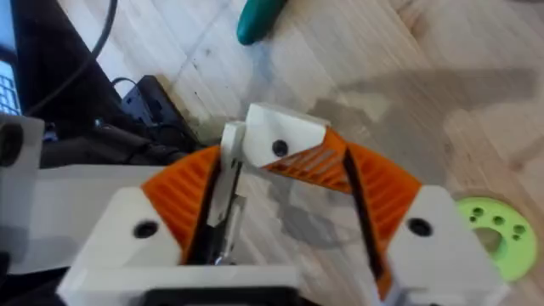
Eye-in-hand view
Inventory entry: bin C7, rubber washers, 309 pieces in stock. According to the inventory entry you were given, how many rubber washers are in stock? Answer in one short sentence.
There are 309 rubber washers in stock.

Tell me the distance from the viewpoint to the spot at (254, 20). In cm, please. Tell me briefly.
Around 34.5 centimetres.

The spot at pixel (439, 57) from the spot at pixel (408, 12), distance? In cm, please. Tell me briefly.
About 5.6 centimetres, straight-line.

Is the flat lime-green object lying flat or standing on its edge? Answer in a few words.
Lying flat

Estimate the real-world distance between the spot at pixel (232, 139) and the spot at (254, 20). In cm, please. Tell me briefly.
roughly 20.5 centimetres

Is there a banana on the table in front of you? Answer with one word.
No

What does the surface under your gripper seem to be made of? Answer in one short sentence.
It seems to be made of light-coloured wood.

